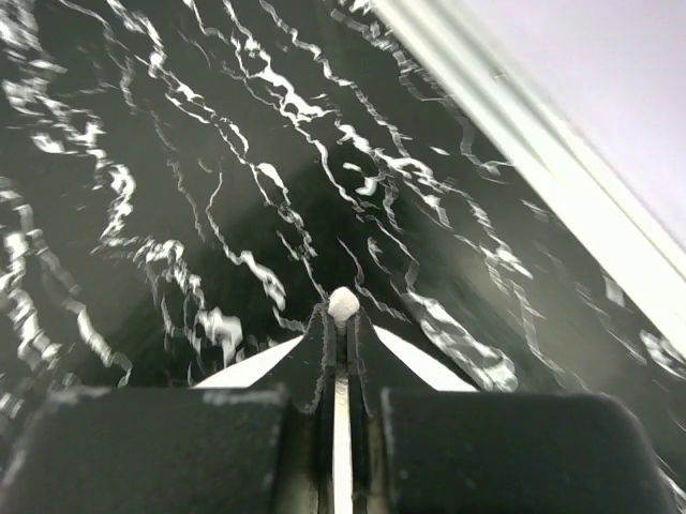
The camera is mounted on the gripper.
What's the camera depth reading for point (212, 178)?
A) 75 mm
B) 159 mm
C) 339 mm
C) 339 mm
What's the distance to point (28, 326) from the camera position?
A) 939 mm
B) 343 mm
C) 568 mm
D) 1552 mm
B) 343 mm
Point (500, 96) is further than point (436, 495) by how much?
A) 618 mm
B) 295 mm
B) 295 mm
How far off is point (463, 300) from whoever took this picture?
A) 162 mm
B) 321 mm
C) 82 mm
B) 321 mm
